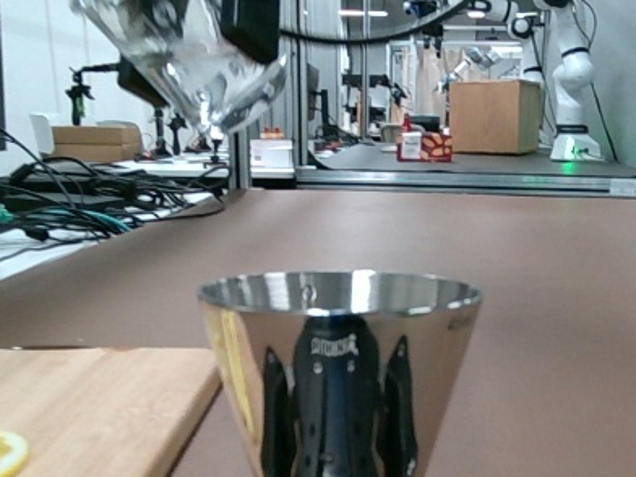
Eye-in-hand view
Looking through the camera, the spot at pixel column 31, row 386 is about 356 mm away.
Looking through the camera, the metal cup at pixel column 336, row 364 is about 99 mm away.
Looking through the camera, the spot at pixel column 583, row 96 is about 2423 mm away.
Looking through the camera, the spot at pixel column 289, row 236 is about 889 mm away.
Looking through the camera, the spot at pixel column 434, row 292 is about 143 mm away.
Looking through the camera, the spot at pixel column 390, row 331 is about 100 mm away.
